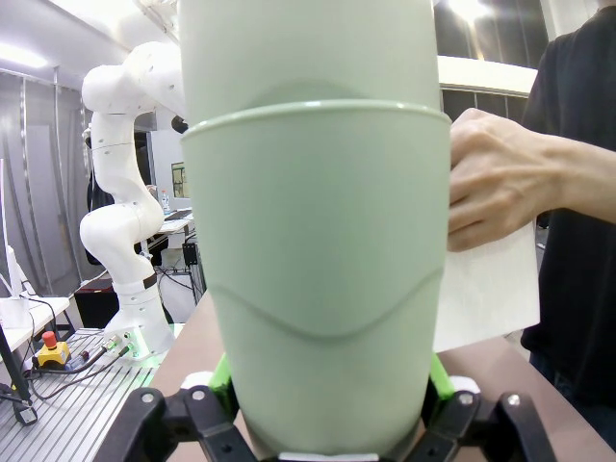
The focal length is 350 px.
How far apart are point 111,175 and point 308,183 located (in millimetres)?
935

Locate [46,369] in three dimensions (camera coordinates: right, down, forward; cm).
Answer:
(-66.5, 34.0, 71.2)

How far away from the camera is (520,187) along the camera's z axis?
0.205 meters

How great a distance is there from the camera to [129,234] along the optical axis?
878 millimetres

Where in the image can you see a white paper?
(491, 290)

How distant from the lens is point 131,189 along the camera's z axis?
0.889 metres

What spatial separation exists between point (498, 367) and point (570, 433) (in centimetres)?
15.8

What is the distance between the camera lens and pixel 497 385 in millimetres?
367

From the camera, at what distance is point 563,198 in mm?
212

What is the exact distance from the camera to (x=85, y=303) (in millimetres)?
1952

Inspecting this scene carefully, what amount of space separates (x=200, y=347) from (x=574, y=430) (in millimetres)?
624

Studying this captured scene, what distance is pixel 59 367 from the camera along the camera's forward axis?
2.408 ft

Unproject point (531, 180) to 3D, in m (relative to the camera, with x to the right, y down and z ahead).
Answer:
(0.161, -0.041, 0.204)

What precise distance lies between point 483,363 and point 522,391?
8.2 cm

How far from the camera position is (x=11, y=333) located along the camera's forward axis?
69.2 cm
